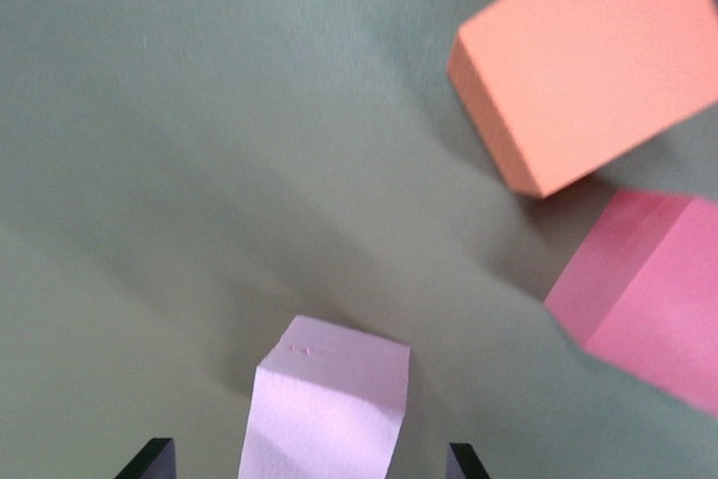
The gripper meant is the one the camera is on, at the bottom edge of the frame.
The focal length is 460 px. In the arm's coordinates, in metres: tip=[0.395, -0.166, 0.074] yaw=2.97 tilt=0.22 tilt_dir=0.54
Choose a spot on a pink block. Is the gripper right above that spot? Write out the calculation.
Pink block: at (328, 435)
Where the gripper would land: (321, 439)
Offset right in the image ~ 0.002 m
Offset up in the image ~ 0.001 m
Image right, in the arm's axes = (cos(yaw), sin(yaw)) = (cos(2.97), sin(2.97)) = (-0.985, 0.171)
Image up, in the arm's axes = (-sin(yaw), cos(yaw)) = (-0.171, -0.985)
Move = offset right * image right + offset up * image up = 0.002 * (-0.985, 0.171) + 0.001 * (-0.171, -0.985) = (-0.002, -0.001) m
Goal = tip + move = (0.395, -0.166) + (-0.002, -0.001) = (0.393, -0.167) m
Distance to move = sqrt((-0.002)**2 + (-0.001)**2) = 0.002 m
Lined up (within 0.02 m)? 0.002 < 0.02, so yes
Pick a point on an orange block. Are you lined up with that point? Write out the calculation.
Orange block: at (587, 84)
Where the gripper would land: (321, 439)
Offset right in the image ~ 0.086 m
Offset up in the image ~ 0.125 m
Image right, in the arm's axes = (cos(yaw), sin(yaw)) = (cos(2.97), sin(2.97)) = (-0.985, 0.171)
Image up, in the arm's axes = (-sin(yaw), cos(yaw)) = (-0.171, -0.985)
Move = offset right * image right + offset up * image up = 0.086 * (-0.985, 0.171) + 0.125 * (-0.171, -0.985) = (-0.106, -0.108) m
Goal = tip + move = (0.395, -0.166) + (-0.106, -0.108) = (0.289, -0.274) m
Distance to move = sqrt((-0.106)**2 + (-0.108)**2) = 0.151 m
Lined up (within 0.02 m)? 0.151 >= 0.02, so no
